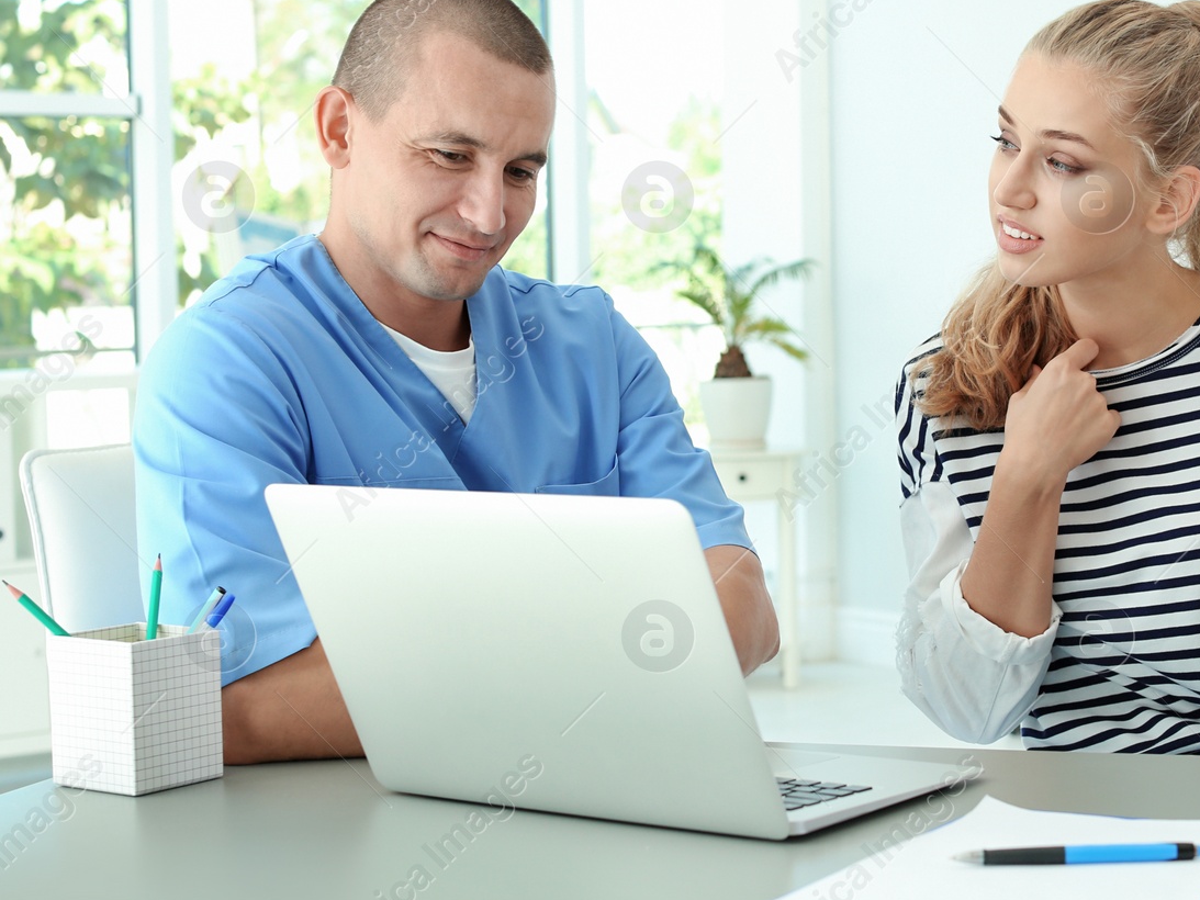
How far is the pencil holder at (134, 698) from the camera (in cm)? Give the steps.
Endpoints: (50, 708), (221, 708)
Physical span ≈ 12.7 cm
Span in pixels = 221 - 50 = 171 px
Focal length ≈ 3890 px
Distance from the camera = focal length × physical span / span in pixels = 3890 × 12.7 / 171 = 288.9 cm
